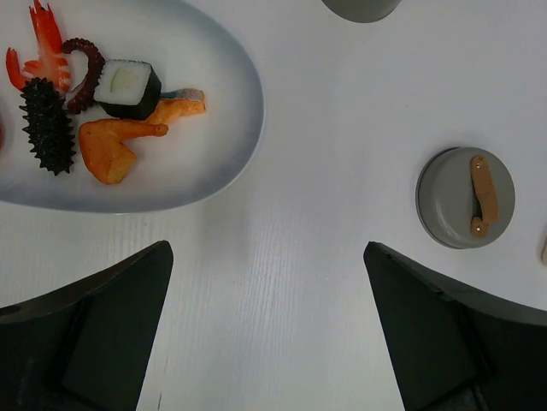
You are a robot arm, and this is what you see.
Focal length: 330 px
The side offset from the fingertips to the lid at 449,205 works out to 18 cm to the right.
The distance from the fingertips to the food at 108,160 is 18 cm.
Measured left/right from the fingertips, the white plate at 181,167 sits 8 cm to the left.
